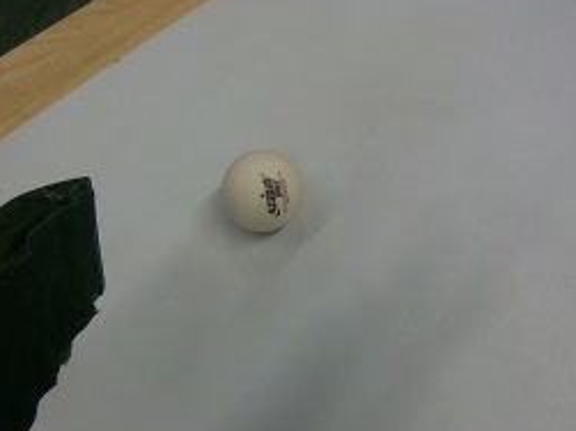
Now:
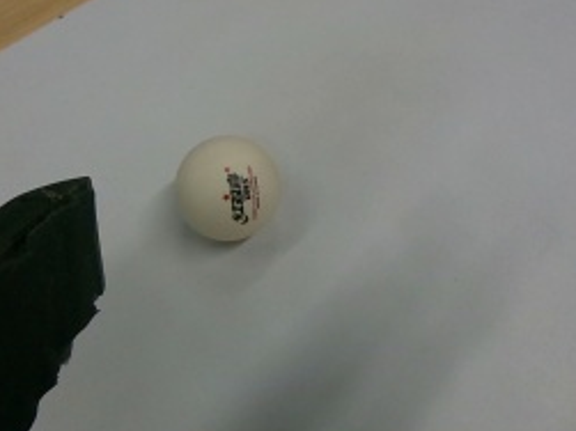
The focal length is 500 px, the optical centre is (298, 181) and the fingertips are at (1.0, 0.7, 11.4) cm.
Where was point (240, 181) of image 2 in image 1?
[272, 183]
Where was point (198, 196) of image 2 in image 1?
[240, 196]
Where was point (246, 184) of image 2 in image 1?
[277, 185]
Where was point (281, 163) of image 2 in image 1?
[304, 169]
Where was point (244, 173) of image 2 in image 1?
[275, 176]
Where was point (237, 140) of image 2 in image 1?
[269, 152]
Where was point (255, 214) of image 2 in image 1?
[285, 208]
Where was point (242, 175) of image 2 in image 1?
[273, 178]
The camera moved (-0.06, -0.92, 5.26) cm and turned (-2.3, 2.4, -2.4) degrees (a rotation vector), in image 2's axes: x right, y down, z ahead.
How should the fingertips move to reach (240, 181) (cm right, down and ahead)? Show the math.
Same point in image 1: (272, 183)
Lens distortion: small
Without the rotation = (272, 183) rotated by (2.3, -2.4, 2.4) degrees = (251, 161)
Parallax in y = 161 - 181 = -20 px
Pixels from centre = 161 - 181 = -20 px
Depth = (focal length * move down - pixels from centre * move ahead) / parallax = (500 * (-0.92) - (-20) * 5.26) / (-20) = (-460 - (-105.2)) / (-20) = -354.8 / (-20) = 17.7 cm
Right of the camera = (x - centre x) * depth / focal length = (240 - 298) * 17.7 / 500 = -2.1 cm
Down from the camera = (y - centre y) * depth / focal length = (181 - 181) * 17.7 / 500 = 0.0 cm
Offset = (right, down, depth) - fingertips = (-2.1, 0.0, 17.7) - (1.0, 0.7, 11.4) = (-3.1, -0.7, 6.3) cm
Between the fingers? no
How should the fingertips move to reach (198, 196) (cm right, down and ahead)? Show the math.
Same point in image 1: (240, 196)
Lens distortion: small
Without the rotation = (240, 196) rotated by (2.3, -2.4, 2.4) degrees = (219, 173)
Parallax in y = 173 - 196 = -23 px
Pixels from centre = 173 - 181 = -8 px
Depth = (focal length * move down - pixels from centre * move ahead) / parallax = (500 * (-0.92) - (-8) * 5.26) / (-23) = (-460 - (-42.08)) / (-23) = -417.92 / (-23) = 18.2 cm
Right of the camera = (x - centre x) * depth / focal length = (198 - 298) * 18.2 / 500 = -3.6 cm
Down from the camera = (y - centre y) * depth / focal length = (196 - 181) * 18.2 / 500 = 0.5 cm
Offset = (right, down, depth) - fingertips = (-3.6, 0.5, 18.2) - (1.0, 0.7, 11.4) = (-4.6, -0.2, 6.8) cm
Between the fingers? no
